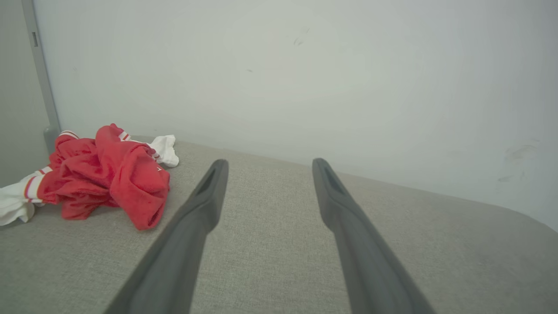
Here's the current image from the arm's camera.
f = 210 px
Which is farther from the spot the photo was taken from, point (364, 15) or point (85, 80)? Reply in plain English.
Point (85, 80) is the farther one.

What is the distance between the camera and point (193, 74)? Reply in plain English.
Maybe 22.7in.

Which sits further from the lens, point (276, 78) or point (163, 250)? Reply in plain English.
The more distant is point (276, 78).

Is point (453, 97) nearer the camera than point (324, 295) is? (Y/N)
N

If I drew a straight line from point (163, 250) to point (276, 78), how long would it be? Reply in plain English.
Around 21.8in, point to point.

